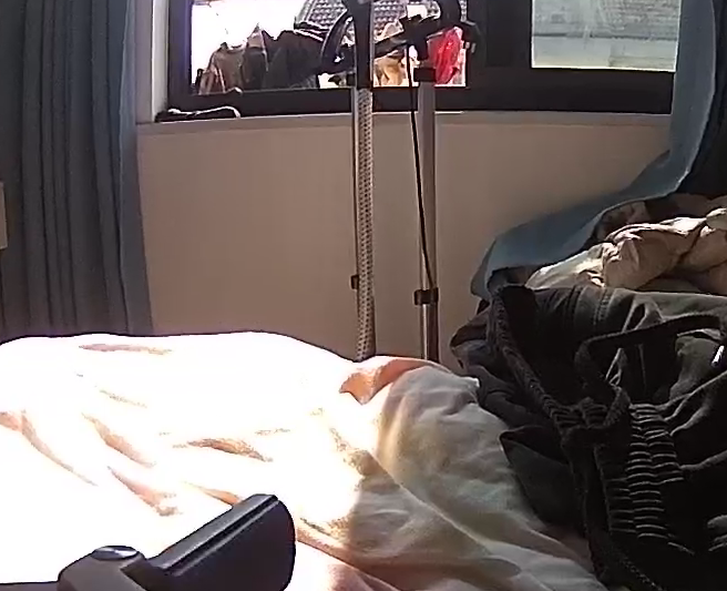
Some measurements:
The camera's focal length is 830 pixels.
Of pixel (698, 111) and pixel (497, 490), which has the smaller depth?
pixel (497, 490)

For this image, determine the depth of the bed at (151, 452). (in m)
Don't guess: give null if it isn't shown.
0.54

